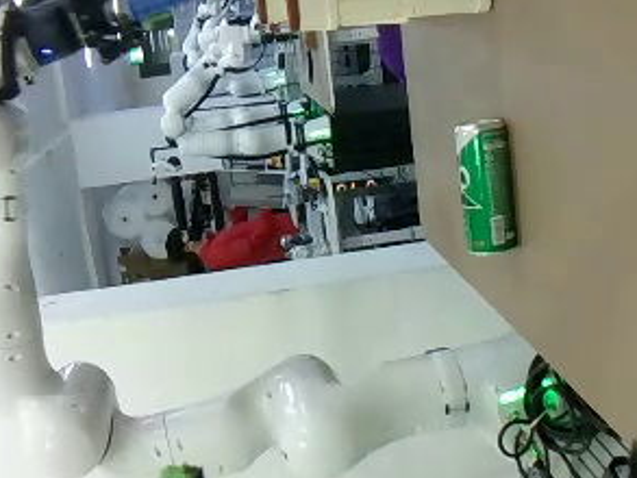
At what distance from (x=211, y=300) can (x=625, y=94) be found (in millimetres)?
1396

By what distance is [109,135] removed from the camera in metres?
5.003

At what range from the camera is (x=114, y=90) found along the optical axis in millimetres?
5779

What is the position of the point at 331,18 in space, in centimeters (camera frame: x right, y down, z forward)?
(1.1, -20.4, 71.5)

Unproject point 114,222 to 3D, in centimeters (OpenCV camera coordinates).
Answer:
(-134.8, -10.4, 509.8)

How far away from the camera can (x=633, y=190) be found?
0.504m

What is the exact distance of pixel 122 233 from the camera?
5.107 meters

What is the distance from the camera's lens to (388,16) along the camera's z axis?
723 mm

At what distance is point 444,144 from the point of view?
0.965 metres

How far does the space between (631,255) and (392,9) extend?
1.110 ft

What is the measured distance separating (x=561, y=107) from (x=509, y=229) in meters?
0.172

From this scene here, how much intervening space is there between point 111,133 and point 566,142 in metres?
4.697

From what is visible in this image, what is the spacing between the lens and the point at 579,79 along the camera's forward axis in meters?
0.562

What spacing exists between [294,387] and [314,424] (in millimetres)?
54

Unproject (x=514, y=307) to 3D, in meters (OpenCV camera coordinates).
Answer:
(0.200, 0.071, 0.794)

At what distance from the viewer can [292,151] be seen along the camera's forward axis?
109.68 inches

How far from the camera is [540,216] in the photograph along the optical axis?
687 mm

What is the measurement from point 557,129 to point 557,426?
1.500ft
